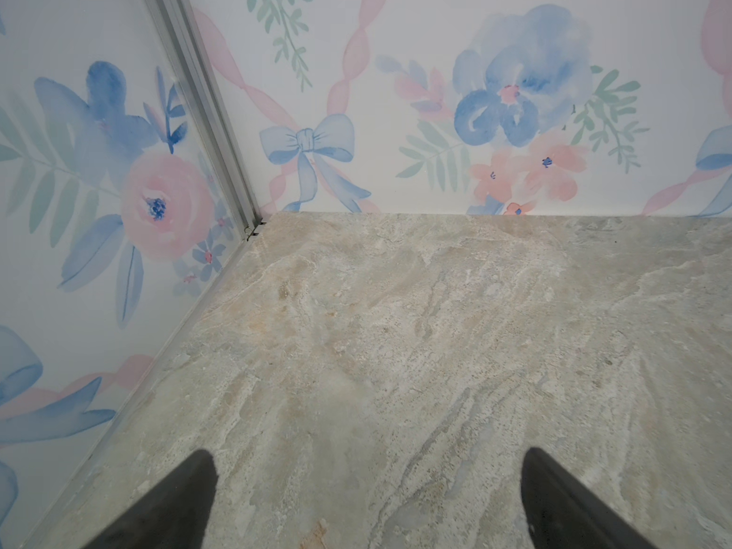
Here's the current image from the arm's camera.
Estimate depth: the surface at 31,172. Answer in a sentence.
Measured from the camera, the surface at 31,172 is 257 millimeters away.
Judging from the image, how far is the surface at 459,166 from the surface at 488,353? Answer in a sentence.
The distance separating the surface at 459,166 and the surface at 488,353 is roughly 258 millimeters.
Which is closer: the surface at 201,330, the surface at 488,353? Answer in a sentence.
Measured from the camera, the closer of the surface at 201,330 and the surface at 488,353 is the surface at 488,353.
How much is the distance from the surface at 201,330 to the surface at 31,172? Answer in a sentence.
Taking depth into account, the surface at 201,330 and the surface at 31,172 are 183 millimeters apart.
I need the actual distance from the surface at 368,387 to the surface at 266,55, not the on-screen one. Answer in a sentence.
The real-world distance between the surface at 368,387 and the surface at 266,55 is approximately 387 millimeters.
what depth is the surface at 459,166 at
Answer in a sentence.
The picture puts the surface at 459,166 at a depth of 442 millimeters.
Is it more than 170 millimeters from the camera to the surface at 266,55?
Yep.
